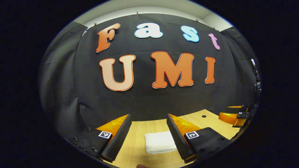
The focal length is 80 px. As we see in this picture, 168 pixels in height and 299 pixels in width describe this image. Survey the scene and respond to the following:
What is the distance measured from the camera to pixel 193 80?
44.4 centimetres

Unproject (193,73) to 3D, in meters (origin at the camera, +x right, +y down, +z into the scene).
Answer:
(0.302, -0.091, 0.435)

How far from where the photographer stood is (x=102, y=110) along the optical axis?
47.2 centimetres

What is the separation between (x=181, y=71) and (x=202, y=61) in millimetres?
228

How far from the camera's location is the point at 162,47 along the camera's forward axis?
1.323 feet

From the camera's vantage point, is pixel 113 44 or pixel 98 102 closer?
pixel 113 44

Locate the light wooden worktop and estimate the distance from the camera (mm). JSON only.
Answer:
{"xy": [149, 127], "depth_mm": 511}

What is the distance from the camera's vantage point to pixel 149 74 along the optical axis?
16.88 inches

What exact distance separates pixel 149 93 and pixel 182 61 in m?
0.305

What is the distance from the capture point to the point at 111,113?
48.0 centimetres

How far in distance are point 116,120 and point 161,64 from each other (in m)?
0.397

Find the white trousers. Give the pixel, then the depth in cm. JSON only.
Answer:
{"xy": [160, 141], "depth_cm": 33.7}

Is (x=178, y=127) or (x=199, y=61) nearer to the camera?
(x=178, y=127)

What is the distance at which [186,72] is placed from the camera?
0.425 m

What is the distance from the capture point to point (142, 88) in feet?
1.443

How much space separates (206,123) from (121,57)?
0.862m

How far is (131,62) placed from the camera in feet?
1.356

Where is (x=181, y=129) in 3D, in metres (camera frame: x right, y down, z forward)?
(0.046, 0.071, 0.083)

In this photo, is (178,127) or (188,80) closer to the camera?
(178,127)
